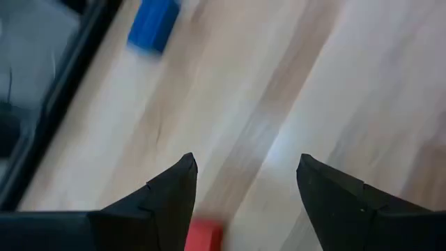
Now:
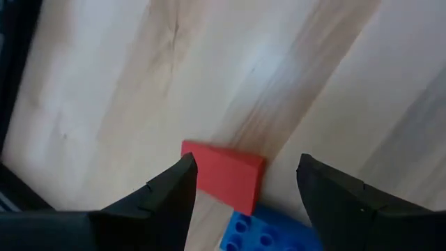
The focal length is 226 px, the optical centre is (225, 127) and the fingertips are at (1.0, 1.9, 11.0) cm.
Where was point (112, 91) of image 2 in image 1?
[111, 171]
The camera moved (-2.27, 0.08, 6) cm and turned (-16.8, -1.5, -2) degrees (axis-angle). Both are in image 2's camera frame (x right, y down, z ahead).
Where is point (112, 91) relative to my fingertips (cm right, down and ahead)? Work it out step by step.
Match in image 1: (111, 171)
Lens distortion: small
Without the rotation = (111, 171) rotated by (16.8, 1.5, 2) degrees = (119, 100)
Shift in y = 100 - 91 = 9 px, too small to triangulate
Depth ~ 17.1 cm
Right of the camera = (x - centre x) * depth / focal length = (112 - 225) * 17.1 / 226 = -8.6 cm
Down from the camera = (y - centre y) * depth / focal length = (91 - 127) * 17.1 / 226 = -2.7 cm
From the fingertips = (right, down, depth) - fingertips = (-8.6, -2.7, 17.1) - (1.0, 1.9, 11.0) = (-9.6, -4.6, 6.1) cm
Between the fingers? no
